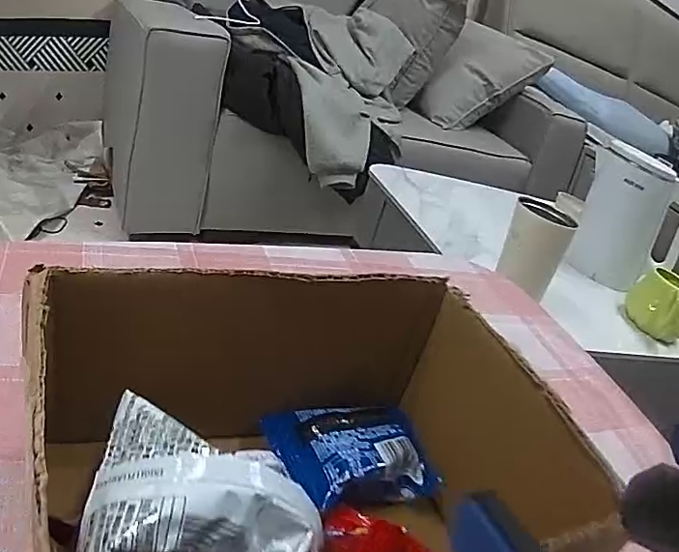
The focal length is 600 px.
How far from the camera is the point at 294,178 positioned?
1.682m

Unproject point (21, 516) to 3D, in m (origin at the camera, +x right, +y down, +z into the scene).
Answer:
(-0.175, 0.135, 0.279)

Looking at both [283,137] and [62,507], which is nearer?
[62,507]

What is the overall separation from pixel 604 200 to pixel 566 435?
3.408ft

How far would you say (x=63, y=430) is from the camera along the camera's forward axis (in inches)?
12.46

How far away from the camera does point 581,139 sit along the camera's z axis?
7.269 feet

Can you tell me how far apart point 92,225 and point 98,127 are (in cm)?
63.0

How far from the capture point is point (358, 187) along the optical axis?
1.741 m

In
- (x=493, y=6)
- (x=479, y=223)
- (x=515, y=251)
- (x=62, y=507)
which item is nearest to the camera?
(x=62, y=507)

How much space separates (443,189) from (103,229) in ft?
3.195

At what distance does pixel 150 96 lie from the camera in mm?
1461

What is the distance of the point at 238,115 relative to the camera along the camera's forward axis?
1.552 m

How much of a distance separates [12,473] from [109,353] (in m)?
0.101

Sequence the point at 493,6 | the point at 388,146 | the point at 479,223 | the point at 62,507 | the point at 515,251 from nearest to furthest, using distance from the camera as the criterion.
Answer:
the point at 62,507
the point at 515,251
the point at 479,223
the point at 388,146
the point at 493,6

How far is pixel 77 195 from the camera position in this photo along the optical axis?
1756mm

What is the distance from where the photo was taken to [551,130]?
7.019 feet

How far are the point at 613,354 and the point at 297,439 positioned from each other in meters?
0.764

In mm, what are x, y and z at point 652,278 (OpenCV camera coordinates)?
(624, -7, 1059)

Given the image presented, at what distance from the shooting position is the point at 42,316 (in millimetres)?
242

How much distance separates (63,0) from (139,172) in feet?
2.947

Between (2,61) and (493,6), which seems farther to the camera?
(493,6)

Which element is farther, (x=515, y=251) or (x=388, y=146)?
(x=388, y=146)

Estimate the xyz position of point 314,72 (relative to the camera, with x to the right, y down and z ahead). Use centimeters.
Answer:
(-5.8, -62.5, 175.6)
